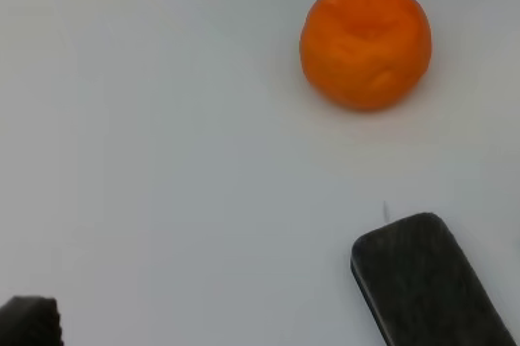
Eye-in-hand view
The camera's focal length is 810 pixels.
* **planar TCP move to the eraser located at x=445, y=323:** 6.0 centimeters right, then 17.2 centimeters down.
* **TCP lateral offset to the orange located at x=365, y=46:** 2.6 centimeters right.
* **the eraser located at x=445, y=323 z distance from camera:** 39.9 centimeters.
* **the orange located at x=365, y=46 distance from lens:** 45.4 centimeters.
